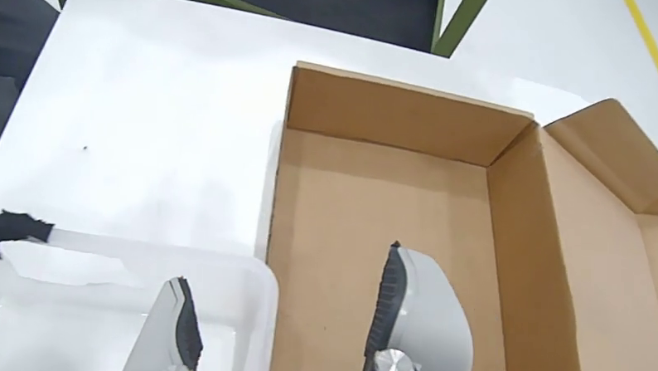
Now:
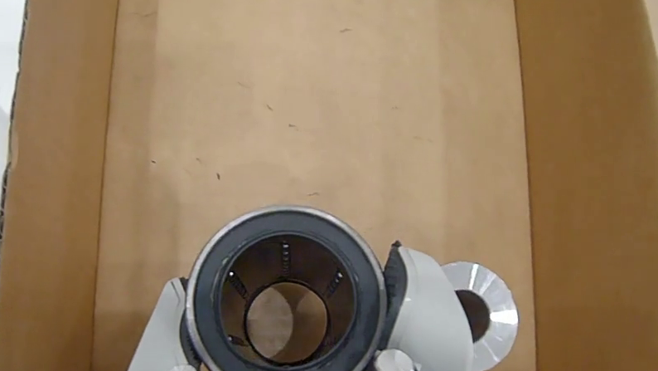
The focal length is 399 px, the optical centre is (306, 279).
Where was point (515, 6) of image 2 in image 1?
[494, 239]
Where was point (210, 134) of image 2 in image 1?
[320, 303]
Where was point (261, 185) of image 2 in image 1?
[348, 336]
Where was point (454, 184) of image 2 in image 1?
hidden
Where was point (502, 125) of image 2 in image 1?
[487, 309]
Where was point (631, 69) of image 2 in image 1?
[557, 293]
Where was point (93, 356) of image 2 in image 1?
out of view
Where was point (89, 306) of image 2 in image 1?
out of view
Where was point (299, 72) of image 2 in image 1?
[371, 271]
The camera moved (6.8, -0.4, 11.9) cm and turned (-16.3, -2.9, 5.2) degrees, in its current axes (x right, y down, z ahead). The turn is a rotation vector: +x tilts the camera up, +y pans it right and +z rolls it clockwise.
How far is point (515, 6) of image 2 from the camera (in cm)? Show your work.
Match in image 1: (494, 239)
Lens distortion: too large to triangulate
Depth by eye ≈ 20.3 cm
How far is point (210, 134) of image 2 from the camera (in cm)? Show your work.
Match in image 1: (320, 303)
Lens distortion: small
Corrected for the turn = (320, 303) rotated by (16.3, 2.9, -5.2) degrees = (338, 186)
Shift in x = 338 − 210 = 128 px
Pixels from centre = 338 − 306 = 32 px
Depth = (focal length × move right − pixels from centre × move ahead) / shift = (399 × 6.8 − 32 × 11.9) / 128 = (2713.2 − 380.8) / 128 = 2332.4 / 128 = 18.2 cm
